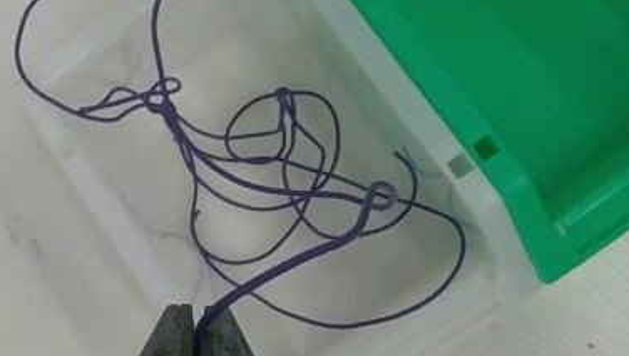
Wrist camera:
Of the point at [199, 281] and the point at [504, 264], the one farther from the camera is the point at [199, 281].
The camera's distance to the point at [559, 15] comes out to 32.8 centimeters.
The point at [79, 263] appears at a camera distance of 33.8 centimeters.
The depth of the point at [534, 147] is 32.4 centimeters.
